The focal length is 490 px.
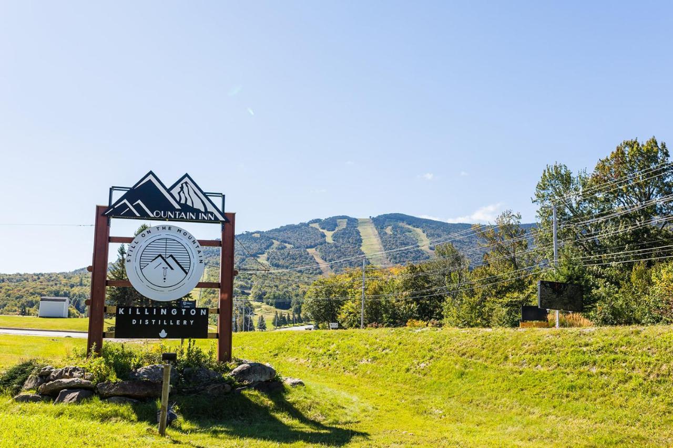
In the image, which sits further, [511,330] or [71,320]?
[71,320]

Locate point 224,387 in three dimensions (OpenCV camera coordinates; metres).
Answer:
(-3.39, 4.95, 14.71)

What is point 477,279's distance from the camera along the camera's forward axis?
63.5 m

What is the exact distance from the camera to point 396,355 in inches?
1009

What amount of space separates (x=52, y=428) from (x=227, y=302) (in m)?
7.49

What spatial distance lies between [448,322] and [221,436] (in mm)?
45493

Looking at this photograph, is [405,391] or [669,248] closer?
[405,391]

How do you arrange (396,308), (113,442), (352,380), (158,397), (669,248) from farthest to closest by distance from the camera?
(396,308), (669,248), (352,380), (158,397), (113,442)

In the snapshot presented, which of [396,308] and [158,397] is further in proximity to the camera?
[396,308]

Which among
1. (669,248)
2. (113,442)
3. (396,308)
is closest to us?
(113,442)

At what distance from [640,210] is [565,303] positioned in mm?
29301

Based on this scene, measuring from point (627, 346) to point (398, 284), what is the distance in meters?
52.0

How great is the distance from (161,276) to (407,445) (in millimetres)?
9091

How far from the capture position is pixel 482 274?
210 feet

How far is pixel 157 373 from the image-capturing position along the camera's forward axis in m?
13.9

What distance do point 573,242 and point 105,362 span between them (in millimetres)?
50517

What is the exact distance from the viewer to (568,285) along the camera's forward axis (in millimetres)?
26781

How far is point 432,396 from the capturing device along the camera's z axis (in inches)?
795

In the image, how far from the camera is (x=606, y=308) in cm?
3334

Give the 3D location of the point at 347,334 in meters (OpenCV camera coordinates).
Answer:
(0.69, 7.11, 31.41)

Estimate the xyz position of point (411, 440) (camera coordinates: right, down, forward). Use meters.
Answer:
(1.91, 5.53, 12.45)

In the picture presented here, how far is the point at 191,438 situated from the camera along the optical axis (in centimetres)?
1108

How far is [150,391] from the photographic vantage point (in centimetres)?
1339
